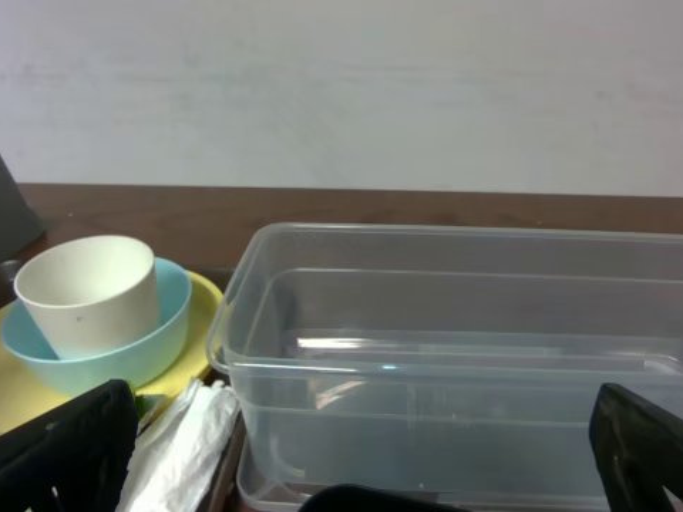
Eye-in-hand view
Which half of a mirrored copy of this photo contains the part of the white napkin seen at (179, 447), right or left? right
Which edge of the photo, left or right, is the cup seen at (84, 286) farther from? right
